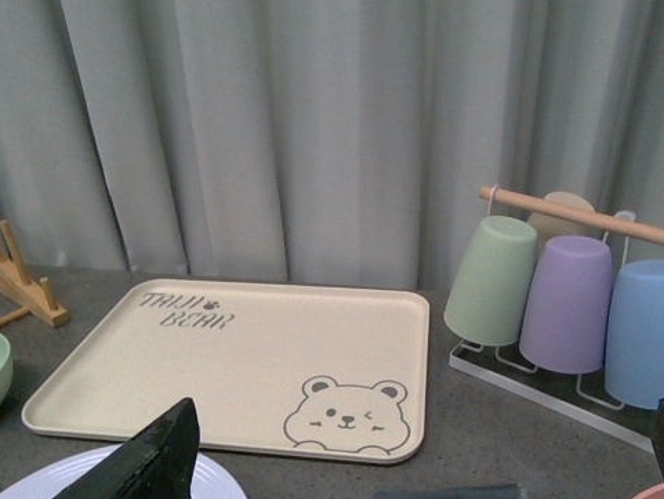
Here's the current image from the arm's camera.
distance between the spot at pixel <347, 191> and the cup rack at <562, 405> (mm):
341
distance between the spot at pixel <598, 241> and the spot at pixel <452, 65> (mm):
253
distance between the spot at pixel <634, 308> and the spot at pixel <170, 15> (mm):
553
